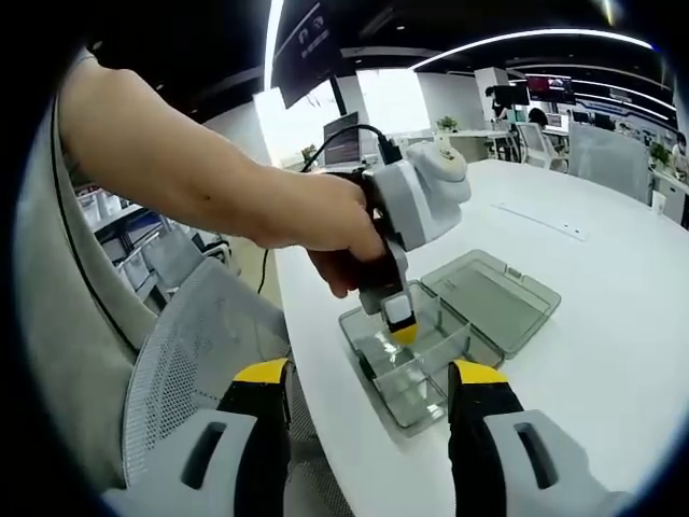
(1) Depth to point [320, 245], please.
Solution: Around 6.0 in.
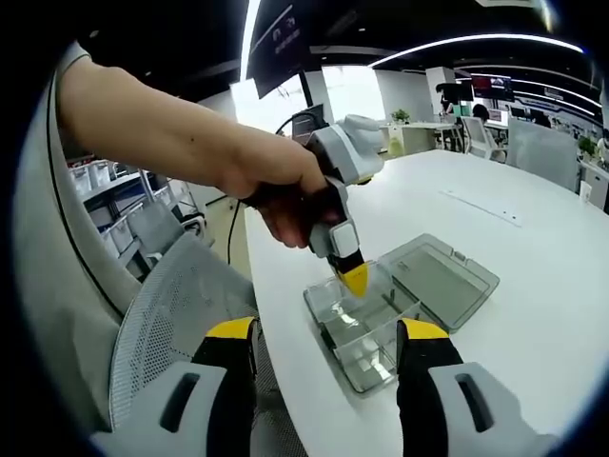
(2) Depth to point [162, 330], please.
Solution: Around 6.7 in.
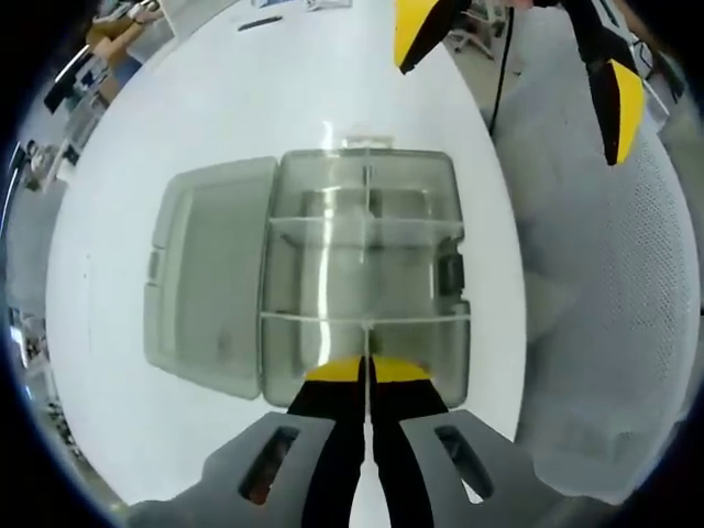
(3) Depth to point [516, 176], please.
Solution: Around 7.9 in.
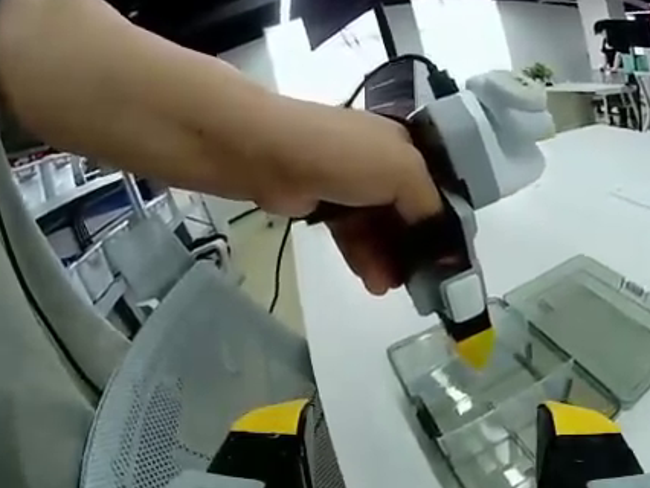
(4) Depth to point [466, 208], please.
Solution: Around 6.0 in.
